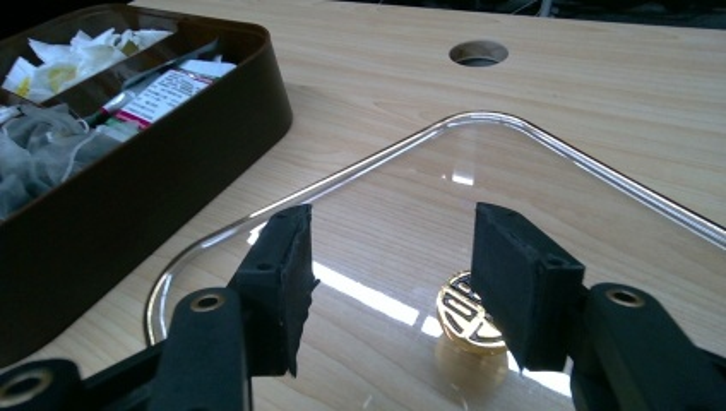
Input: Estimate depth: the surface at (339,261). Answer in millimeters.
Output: 195 millimeters
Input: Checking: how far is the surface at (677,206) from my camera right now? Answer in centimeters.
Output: 19.1 centimeters
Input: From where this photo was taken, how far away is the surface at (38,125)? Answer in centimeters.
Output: 21.7 centimeters
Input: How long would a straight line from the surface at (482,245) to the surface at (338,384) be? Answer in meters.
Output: 0.096 meters
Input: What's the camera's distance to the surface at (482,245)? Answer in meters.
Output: 0.095 meters
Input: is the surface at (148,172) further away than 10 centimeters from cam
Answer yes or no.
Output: yes
